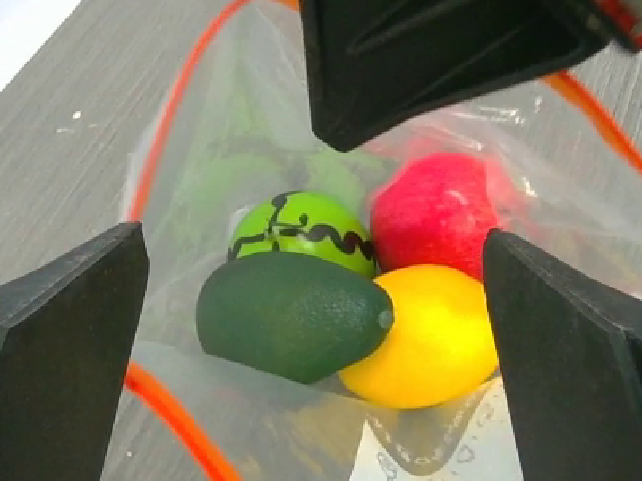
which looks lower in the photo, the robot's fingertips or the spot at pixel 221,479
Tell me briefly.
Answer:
The spot at pixel 221,479 is lower in the photo.
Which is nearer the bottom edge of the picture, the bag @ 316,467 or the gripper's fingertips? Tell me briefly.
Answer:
The bag @ 316,467 is nearer the bottom of the picture than the gripper's fingertips.
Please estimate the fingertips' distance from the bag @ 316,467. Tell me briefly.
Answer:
approx 229 mm
